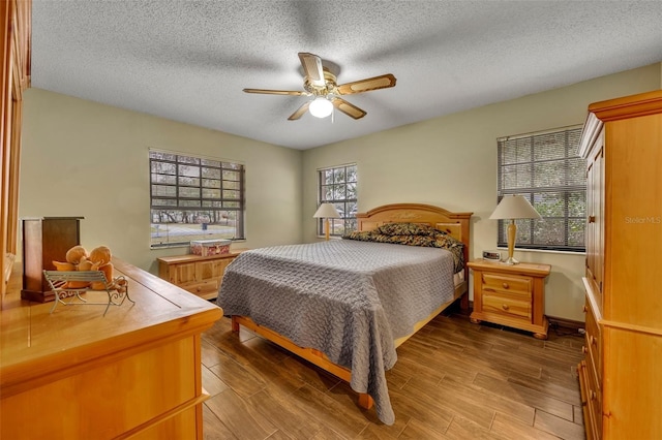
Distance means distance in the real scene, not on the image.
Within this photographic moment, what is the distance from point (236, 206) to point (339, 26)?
3.20 meters

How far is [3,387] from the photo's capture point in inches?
16.9

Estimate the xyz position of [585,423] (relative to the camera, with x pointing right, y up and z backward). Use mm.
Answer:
(1388, -1112, -1508)

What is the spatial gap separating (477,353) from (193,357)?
2417mm

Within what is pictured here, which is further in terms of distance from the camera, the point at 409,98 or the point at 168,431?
the point at 409,98

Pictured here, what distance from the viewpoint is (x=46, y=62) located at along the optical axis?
228 cm

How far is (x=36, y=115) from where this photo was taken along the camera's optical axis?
2730mm

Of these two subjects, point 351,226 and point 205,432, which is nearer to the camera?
point 205,432

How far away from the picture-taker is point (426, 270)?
2467mm

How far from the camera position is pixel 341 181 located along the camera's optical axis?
4918mm

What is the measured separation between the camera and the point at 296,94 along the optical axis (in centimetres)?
238

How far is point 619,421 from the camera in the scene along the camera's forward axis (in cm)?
110

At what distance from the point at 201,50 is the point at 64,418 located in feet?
7.86

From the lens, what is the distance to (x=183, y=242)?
12.6 ft

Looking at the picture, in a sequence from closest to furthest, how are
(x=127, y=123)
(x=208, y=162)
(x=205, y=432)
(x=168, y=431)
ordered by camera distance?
(x=168, y=431)
(x=205, y=432)
(x=127, y=123)
(x=208, y=162)

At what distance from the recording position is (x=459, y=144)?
349 cm

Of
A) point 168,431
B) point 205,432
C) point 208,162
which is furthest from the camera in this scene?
point 208,162

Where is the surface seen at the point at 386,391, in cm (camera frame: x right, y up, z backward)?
(32, -99, -159)

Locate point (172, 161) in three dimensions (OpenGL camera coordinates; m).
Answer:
(-2.14, 0.79, -3.73)

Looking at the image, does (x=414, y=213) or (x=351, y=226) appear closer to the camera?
(x=414, y=213)

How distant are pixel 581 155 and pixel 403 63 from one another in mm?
1469

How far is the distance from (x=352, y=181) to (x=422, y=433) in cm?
372

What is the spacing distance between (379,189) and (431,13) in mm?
2676
